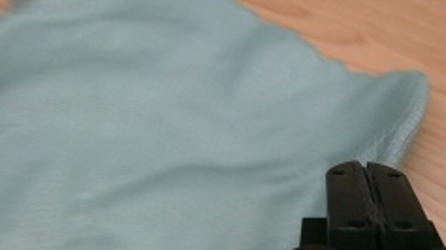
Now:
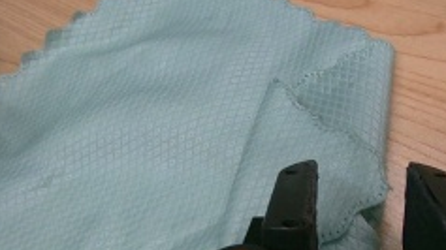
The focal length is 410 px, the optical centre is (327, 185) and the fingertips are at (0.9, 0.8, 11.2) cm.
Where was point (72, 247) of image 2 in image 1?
[18, 185]
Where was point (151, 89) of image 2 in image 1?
[106, 60]
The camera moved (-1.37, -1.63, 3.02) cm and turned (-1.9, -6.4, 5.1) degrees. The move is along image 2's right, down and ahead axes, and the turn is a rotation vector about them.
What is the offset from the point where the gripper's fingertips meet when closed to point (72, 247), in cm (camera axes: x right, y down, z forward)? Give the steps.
Same point in image 1: (18, 185)
Lens distortion: small
Corrected for the turn = (18, 185) rotated by (1.9, 6.4, -5.1) degrees = (85, 195)
Parallax in y = 195 - 247 = -52 px
Pixels from centre = 195 - 185 = 10 px
Depth = (focal length * move down - pixels from centre * move ahead) / parallax = (410 * (-1.63) - 10 * 3.02) / (-52) = (-668.3 - 30.2) / (-52) = -698.5 / (-52) = 13.4 cm
Right of the camera = (x - centre x) * depth / focal length = (72 - 327) * 13.4 / 410 = -8.3 cm
Down from the camera = (y - centre y) * depth / focal length = (247 - 185) * 13.4 / 410 = 2.0 cm
From the fingertips = (right, down, depth) - fingertips = (-8.3, 2.0, 13.4) - (0.9, 0.8, 11.2) = (-9.2, 1.2, 2.2) cm
Would the fingertips close on that exact spot? no
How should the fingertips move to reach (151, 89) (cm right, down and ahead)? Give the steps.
Same point in image 1: (106, 60)
Lens distortion: small
Corrected for the turn = (106, 60) rotated by (1.9, 6.4, -5.1) degrees = (150, 69)
Parallax in y = 69 - 89 = -20 px
Pixels from centre = 69 - 185 = -116 px
Depth = (focal length * move down - pixels from centre * move ahead) / parallax = (410 * (-1.63) - (-116) * 3.02) / (-20) = (-668.3 - (-350.32)) / (-20) = -317.98 / (-20) = 15.9 cm
Right of the camera = (x - centre x) * depth / focal length = (151 - 327) * 15.9 / 410 = -6.8 cm
Down from the camera = (y - centre y) * depth / focal length = (89 - 185) * 15.9 / 410 = -3.7 cm
From the fingertips = (right, down, depth) - fingertips = (-6.8, -3.7, 15.9) - (0.9, 0.8, 11.2) = (-7.7, -4.5, 4.7) cm
Would the fingertips close on that exact spot? no
